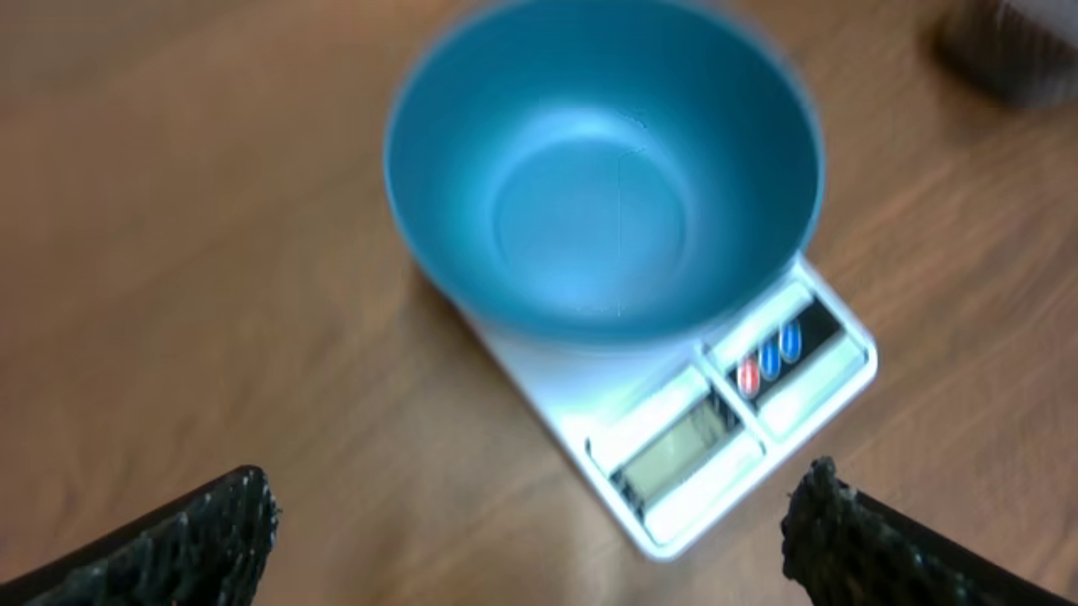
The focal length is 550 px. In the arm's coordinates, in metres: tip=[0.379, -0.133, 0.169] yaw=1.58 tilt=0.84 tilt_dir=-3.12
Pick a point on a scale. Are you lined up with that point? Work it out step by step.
Scale: at (679, 418)
Where the gripper would land if lowered vertically: (544, 516)
Error right in the image ≈ 0.062 m
Error up in the image ≈ 0.042 m
Image right, in the arm's axes = (cos(yaw), sin(yaw)) = (cos(1.58), sin(1.58)) = (-0.009, 1.000)
Image up, in the arm's axes = (-sin(yaw), cos(yaw)) = (-1.000, -0.009)
Move = error right * image right + error up * image up = 0.062 * (-0.009, 1.000) + 0.042 * (-1.000, -0.009) = (-0.043, 0.062) m
Goal = tip + move = (0.379, -0.133) + (-0.043, 0.062) = (0.336, -0.071) m
Distance to move = sqrt((-0.043)^2 + 0.062^2) = 0.075 m
Lined up (within 0.02 m)? 0.075 >= 0.02, so no
